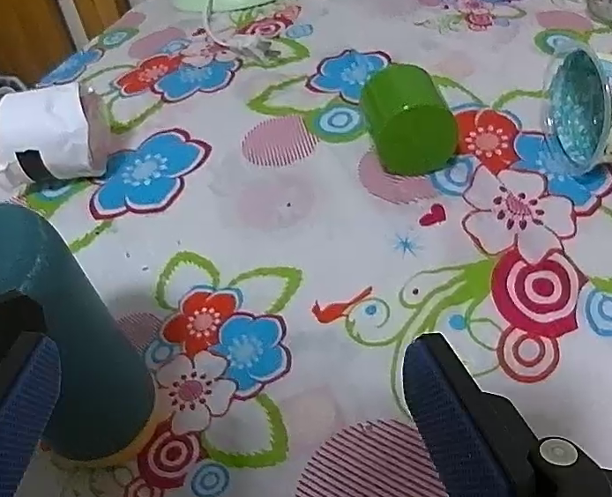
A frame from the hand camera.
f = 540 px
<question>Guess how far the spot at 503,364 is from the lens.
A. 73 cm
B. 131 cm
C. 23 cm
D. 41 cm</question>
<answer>C</answer>
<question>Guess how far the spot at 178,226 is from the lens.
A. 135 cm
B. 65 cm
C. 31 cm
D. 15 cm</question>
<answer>C</answer>
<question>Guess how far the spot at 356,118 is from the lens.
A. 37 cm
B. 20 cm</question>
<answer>A</answer>
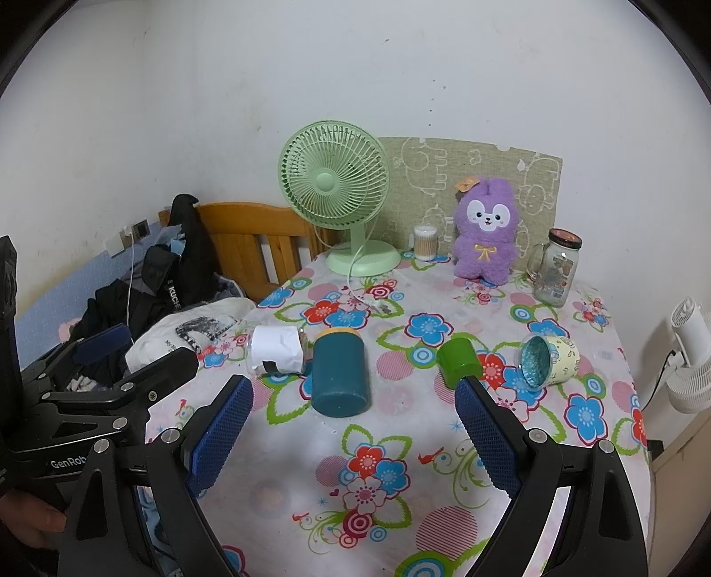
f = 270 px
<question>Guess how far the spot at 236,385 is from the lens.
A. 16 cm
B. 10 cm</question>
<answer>B</answer>
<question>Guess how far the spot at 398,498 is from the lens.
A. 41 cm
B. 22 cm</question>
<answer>B</answer>
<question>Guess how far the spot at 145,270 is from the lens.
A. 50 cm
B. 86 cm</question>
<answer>B</answer>
